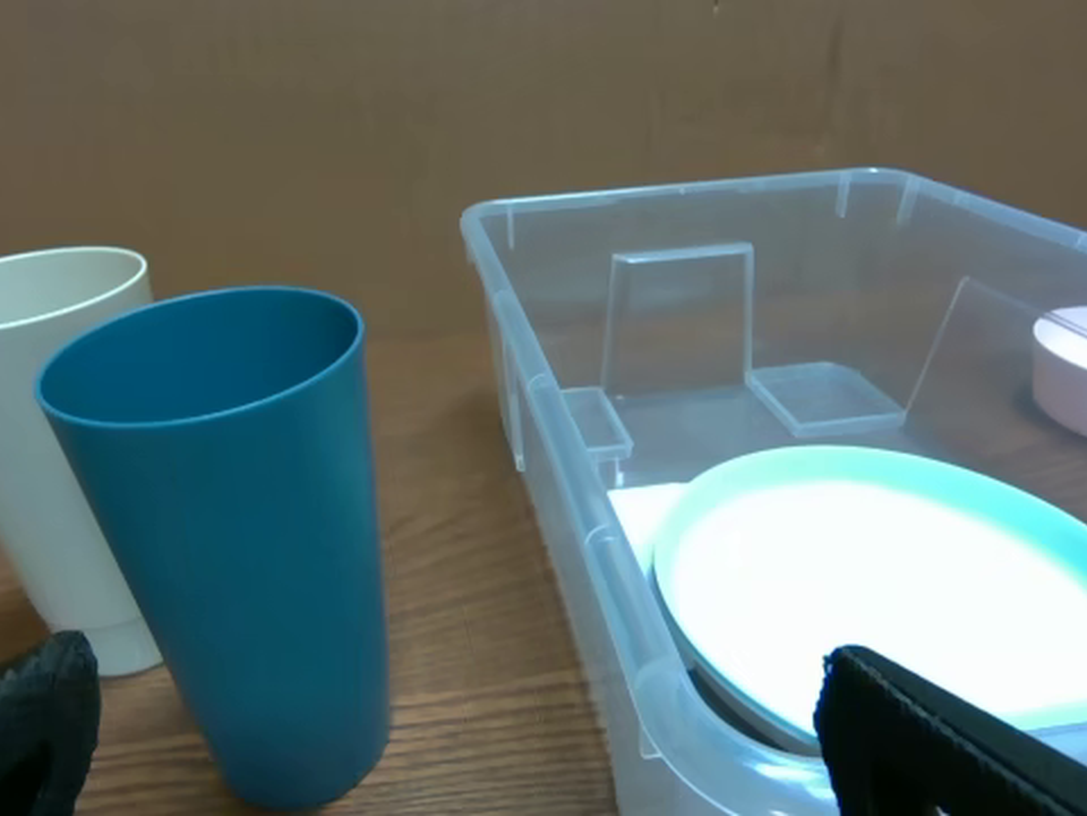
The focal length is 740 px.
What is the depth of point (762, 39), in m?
0.551
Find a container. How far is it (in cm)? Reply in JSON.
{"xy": [746, 316], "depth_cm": 48.0}
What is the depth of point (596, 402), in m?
0.491
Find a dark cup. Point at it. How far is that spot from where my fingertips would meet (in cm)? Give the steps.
Where the fingertips would meet: at (458, 671), depth ≈ 9.5 cm
Dark cup: at (272, 665), depth ≈ 21.7 cm
Forward = object depth - fingertip depth = 21.7 - 9.5 = 12.2 cm
Right of the fingertips ≈ -5.6 cm
Down from the fingertips ≈ 4.2 cm
Total distance = sqrt(forward^2 + right^2 + down^2) = sqrt(12.2^2 + (-5.6)^2 + 4.2^2) = 14.1 cm
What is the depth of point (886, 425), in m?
0.449
